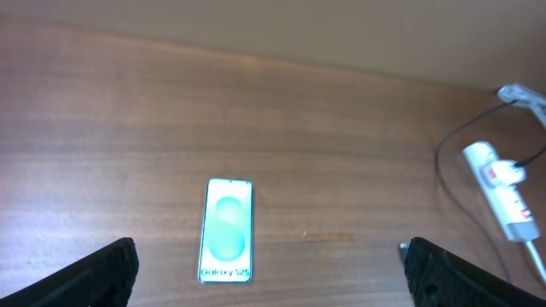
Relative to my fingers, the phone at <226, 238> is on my left.
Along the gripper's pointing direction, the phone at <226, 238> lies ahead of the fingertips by 8.8 inches.
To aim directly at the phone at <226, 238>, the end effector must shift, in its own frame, down.
